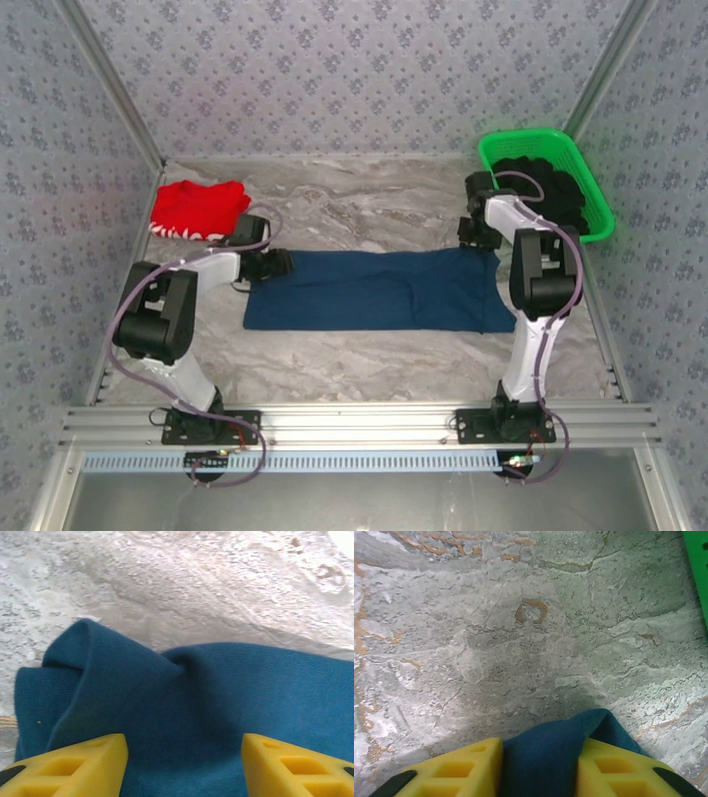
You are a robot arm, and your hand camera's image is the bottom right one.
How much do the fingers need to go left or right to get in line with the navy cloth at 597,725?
Right by 2.6 cm.
